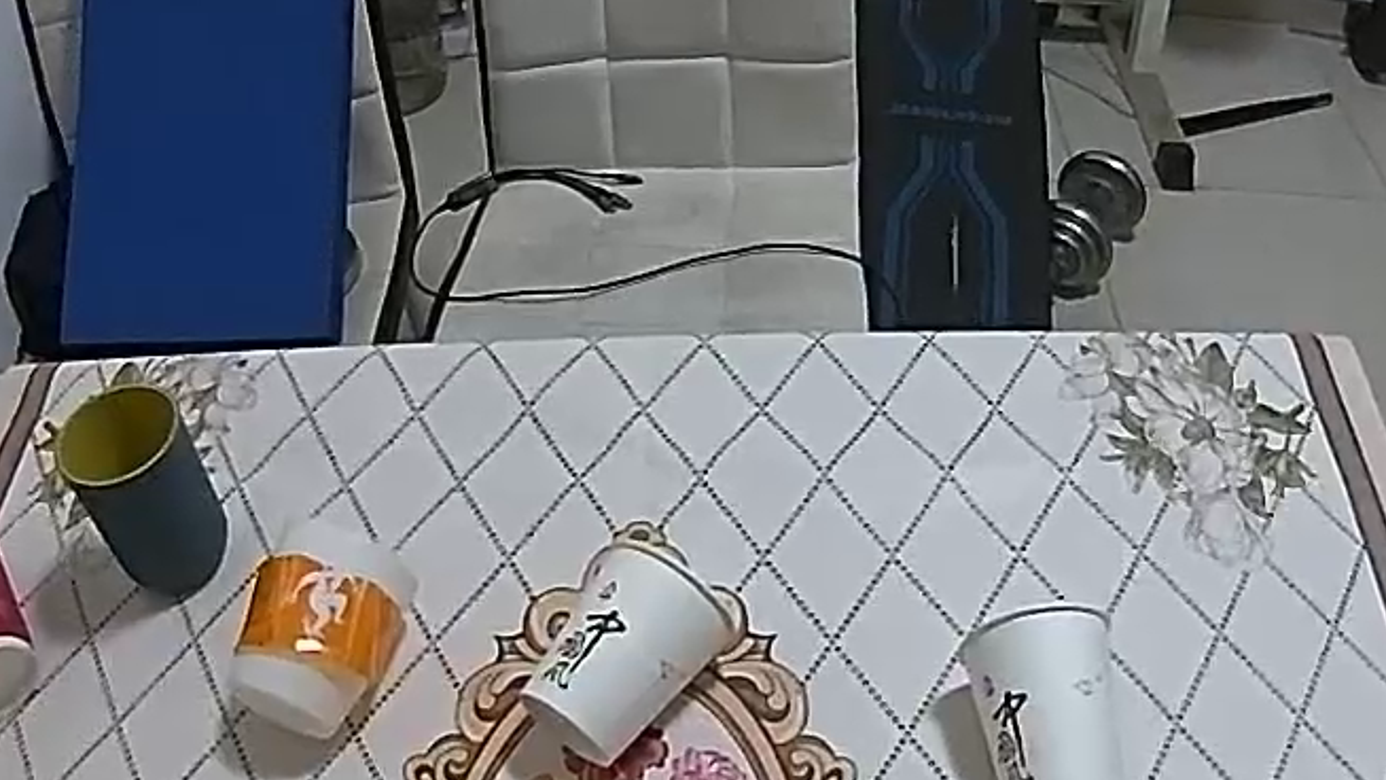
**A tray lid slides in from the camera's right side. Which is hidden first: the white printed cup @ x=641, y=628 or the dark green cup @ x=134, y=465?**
The white printed cup

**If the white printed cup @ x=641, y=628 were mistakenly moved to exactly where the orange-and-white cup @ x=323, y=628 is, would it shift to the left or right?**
Left

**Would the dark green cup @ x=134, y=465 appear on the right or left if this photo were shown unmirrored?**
Left

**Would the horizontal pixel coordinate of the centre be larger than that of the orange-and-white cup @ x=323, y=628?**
Yes

